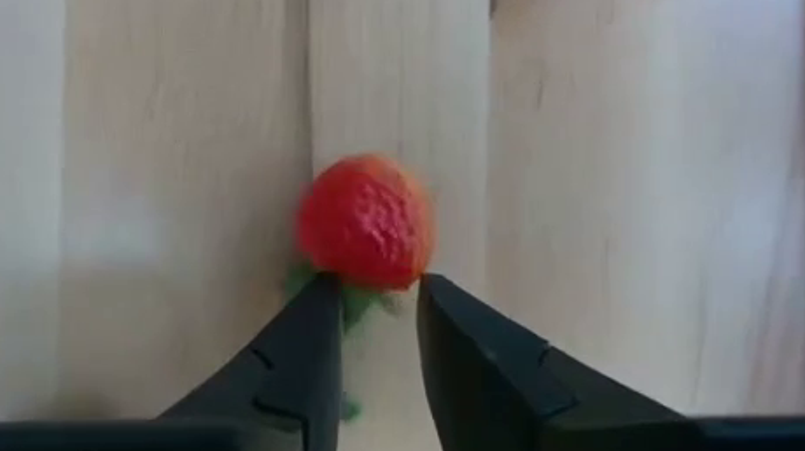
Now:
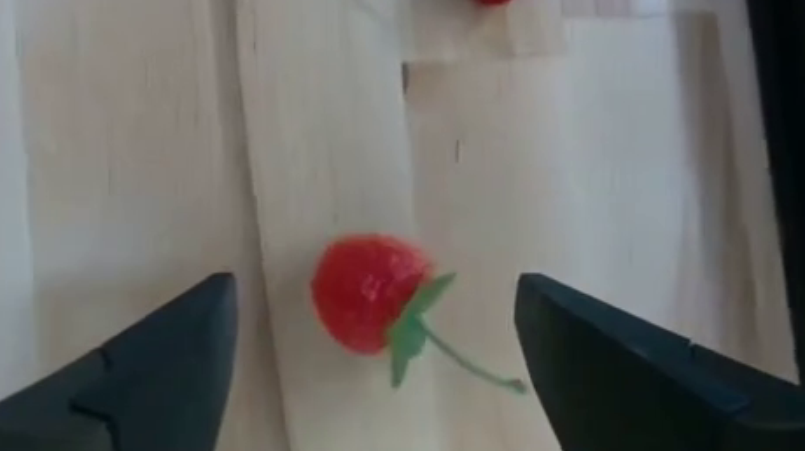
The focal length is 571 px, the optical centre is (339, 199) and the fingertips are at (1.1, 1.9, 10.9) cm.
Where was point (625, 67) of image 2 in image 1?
[743, 17]
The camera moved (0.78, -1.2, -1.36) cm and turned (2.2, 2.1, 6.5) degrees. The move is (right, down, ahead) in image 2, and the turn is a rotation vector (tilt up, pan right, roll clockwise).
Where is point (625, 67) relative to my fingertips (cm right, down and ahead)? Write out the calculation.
In image 1: (743, 17)
Lens distortion: small
Corrected for the turn = (743, 17) rotated by (-2.2, -2.1, -6.5) degrees = (687, 3)
Parallax in y = 3 − 67 = -64 px
Pixels from centre = 3 − 199 = -196 px
Depth = (focal length × move down − pixels from centre × move ahead) ÷ parallax = (571 × (-1.2) − (-196) × (-1.36)) ÷ (-64) = (-685.2 − 266.56) ÷ (-64) = -951.76 ÷ (-64) = 14.9 cm
Right of the camera = (x − centre x) × depth ÷ focal length = (625 − 339) × 14.9 ÷ 571 = 7.5 cm
Down from the camera = (y − centre y) × depth ÷ focal length = (67 − 199) × 14.9 ÷ 571 = -3.4 cm
From the fingertips = (right, down, depth) − fingertips = (7.5, -3.4, 14.9) − (1.1, 1.9, 10.9) = (6.4, -5.3, 4.0) cm
If I closed now, would that point be between the fingertips? no
